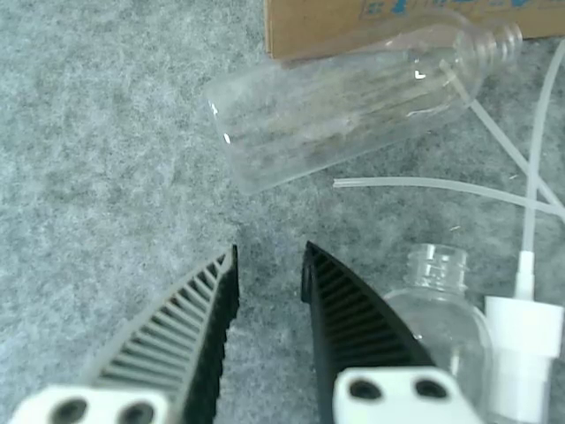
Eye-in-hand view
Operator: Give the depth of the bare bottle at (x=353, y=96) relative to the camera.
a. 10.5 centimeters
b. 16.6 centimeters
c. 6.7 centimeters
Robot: b
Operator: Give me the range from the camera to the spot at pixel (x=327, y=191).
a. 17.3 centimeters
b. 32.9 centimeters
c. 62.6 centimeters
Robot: a
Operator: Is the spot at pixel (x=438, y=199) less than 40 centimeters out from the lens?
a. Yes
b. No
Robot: a
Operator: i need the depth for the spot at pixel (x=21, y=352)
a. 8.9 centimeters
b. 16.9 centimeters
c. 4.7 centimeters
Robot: b
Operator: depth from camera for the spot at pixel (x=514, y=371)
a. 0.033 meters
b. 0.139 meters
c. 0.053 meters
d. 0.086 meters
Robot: b
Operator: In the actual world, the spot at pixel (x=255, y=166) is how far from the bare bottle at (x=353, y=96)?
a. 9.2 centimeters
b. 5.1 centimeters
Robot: b
